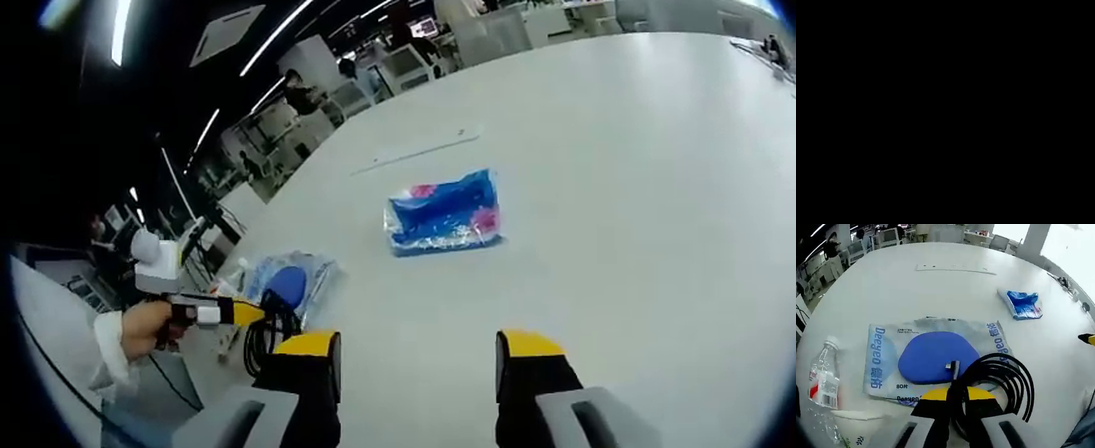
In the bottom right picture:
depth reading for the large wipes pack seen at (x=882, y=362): 14 centimetres
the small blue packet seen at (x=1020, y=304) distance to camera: 25 centimetres
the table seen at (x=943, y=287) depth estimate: 27 centimetres
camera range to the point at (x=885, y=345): 15 centimetres
